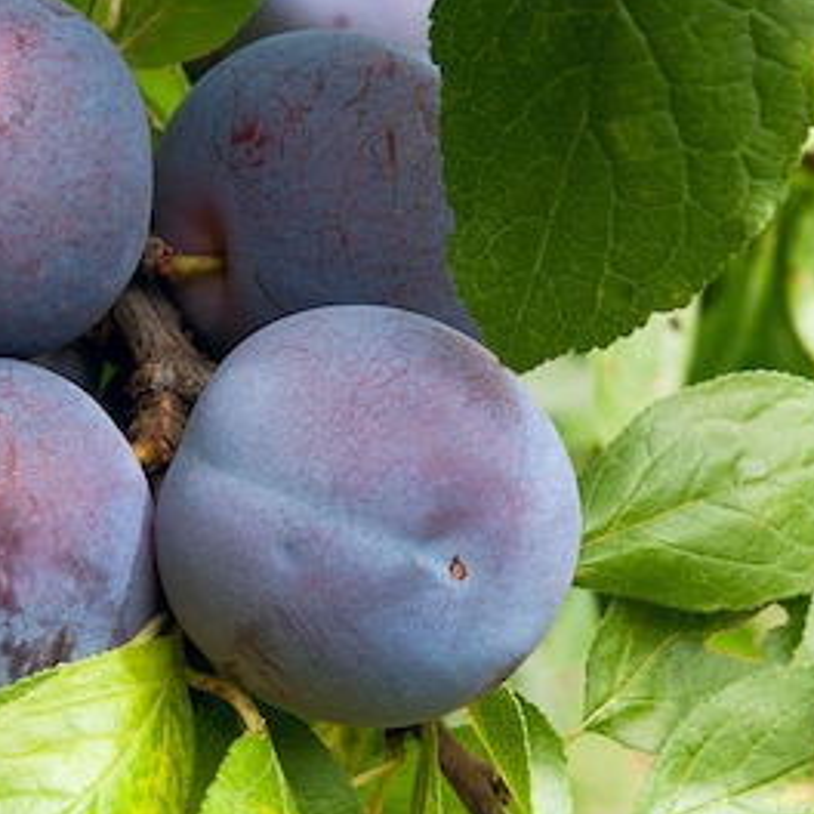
> How far away does the plum cluster sit from the point where this was shot (centimeters)? A rough figure will do.
34 cm.
> Where along the depth axis is the plum at column 365, row 519, counting from the camera (centimeters)? A rough figure will do.
34 cm.
> how far is it the plum cluster at column 26, row 464 to the plum at column 365, row 519
Report lengths in centimeters. A rough figure will do.
4 cm.
> So how far away from us is pixel column 482, row 235 in this picture (centimeters)? A rough figure will do.
34 cm.
> How far is pixel column 661, row 556 located from pixel column 362, row 371 (centimeters)? A rough figure will do.
5 cm.
> From the camera, how far is pixel column 362, row 371 (centimeters)? A rough figure will do.
34 cm.
